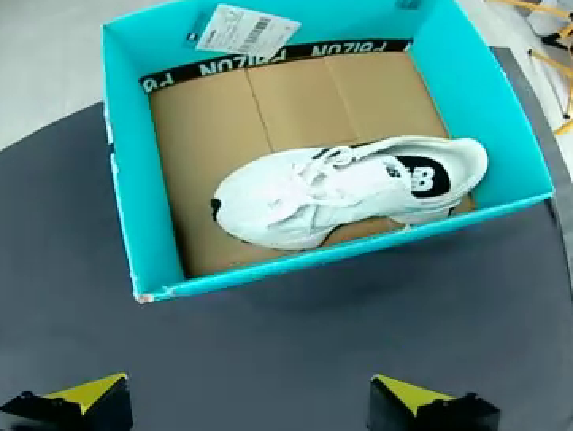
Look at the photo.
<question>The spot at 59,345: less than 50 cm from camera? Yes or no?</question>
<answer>Yes.</answer>
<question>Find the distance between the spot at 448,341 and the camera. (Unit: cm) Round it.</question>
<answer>About 38 cm.</answer>
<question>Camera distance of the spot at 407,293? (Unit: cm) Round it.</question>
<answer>About 39 cm.</answer>
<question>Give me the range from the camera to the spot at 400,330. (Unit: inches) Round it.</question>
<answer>About 15 in.</answer>
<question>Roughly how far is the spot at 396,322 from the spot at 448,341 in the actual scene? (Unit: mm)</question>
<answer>About 85 mm.</answer>
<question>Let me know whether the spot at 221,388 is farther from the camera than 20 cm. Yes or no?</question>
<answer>Yes.</answer>
